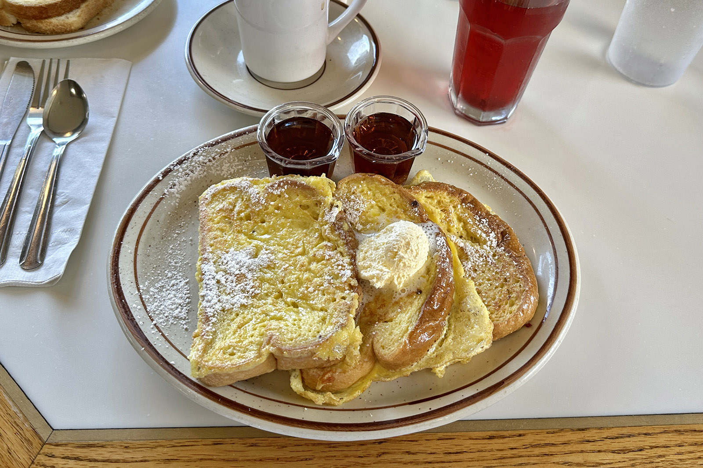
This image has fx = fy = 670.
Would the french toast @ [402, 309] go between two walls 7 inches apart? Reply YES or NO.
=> YES
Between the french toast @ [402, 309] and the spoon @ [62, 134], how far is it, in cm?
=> About 31.7 centimetres.
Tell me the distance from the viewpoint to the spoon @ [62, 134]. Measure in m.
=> 0.540 metres.
